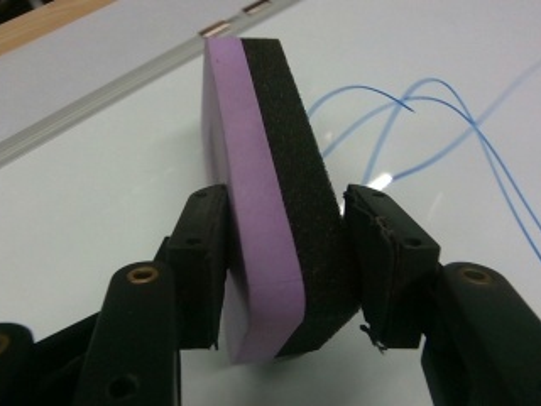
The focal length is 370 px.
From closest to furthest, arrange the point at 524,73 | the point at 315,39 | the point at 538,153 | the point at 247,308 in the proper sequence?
the point at 247,308 < the point at 538,153 < the point at 524,73 < the point at 315,39

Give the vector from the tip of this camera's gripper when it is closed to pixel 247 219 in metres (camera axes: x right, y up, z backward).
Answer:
(-0.009, 0.004, 0.034)

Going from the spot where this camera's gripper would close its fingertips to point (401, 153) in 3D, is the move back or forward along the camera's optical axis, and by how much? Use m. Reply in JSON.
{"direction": "forward", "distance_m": 0.052}

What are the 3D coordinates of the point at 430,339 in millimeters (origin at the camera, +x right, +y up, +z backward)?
(31, -26, -72)

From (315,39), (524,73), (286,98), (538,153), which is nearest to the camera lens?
(286,98)

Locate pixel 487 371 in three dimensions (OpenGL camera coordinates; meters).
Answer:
(0.030, -0.023, -0.052)

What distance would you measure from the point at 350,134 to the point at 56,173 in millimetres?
144

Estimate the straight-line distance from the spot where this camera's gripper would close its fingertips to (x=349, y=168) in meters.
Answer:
0.06

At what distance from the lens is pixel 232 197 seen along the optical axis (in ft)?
0.28

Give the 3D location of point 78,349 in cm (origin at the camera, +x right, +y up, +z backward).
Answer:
(-3.3, -2.5, -6.2)

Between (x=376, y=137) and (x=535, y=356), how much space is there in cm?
13.0

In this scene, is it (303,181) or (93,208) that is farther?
(93,208)

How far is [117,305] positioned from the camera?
0.198 feet

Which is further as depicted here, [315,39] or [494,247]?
[315,39]

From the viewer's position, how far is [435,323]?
0.07 metres

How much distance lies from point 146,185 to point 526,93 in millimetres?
184

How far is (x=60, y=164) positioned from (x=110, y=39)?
11.8 centimetres

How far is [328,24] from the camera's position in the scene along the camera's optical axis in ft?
0.73

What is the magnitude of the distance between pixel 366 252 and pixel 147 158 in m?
0.13

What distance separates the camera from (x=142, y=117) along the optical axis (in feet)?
0.63

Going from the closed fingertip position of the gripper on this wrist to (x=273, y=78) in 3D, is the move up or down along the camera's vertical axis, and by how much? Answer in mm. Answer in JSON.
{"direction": "up", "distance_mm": 44}

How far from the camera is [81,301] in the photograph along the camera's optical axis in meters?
0.14

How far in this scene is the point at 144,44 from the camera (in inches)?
9.49

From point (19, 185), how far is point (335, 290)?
171 millimetres

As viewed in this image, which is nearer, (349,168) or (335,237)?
(335,237)

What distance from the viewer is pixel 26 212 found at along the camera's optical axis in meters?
0.17

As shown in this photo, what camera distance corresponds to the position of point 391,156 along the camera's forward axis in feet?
0.54
